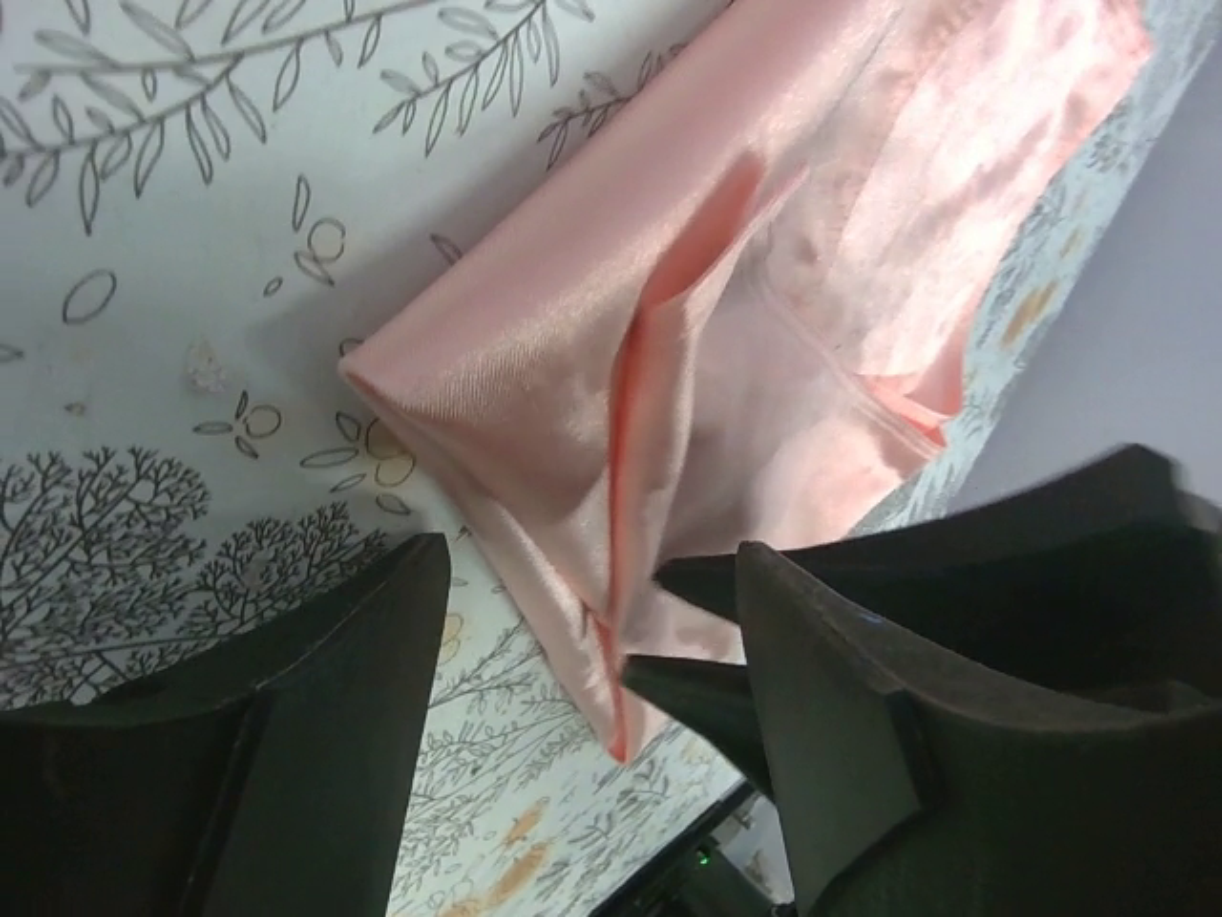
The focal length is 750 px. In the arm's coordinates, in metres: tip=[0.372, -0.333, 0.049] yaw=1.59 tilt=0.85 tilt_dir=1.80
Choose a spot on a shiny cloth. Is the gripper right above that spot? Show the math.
Shiny cloth: at (587, 400)
Where the gripper would land: (539, 522)
Error right in the picture ~ 0.011 m
Error up in the picture ~ 0.028 m
Picture right, in the arm's axes = (cos(yaw), sin(yaw)) = (cos(1.59), sin(1.59)) = (-0.019, 1.000)
Picture up, in the arm's axes = (-sin(yaw), cos(yaw)) = (-1.000, -0.019)
Move = error right * picture right + error up * picture up = 0.011 * (-0.019, 1.000) + 0.028 * (-1.000, -0.019) = (-0.028, 0.010) m
Target = tip + move = (0.372, -0.333) + (-0.028, 0.010) = (0.344, -0.323) m
Length of the move = sqrt((-0.028)**2 + 0.010**2) = 0.030 m
Lined up (within 0.02 m)? 0.030 >= 0.02, so no
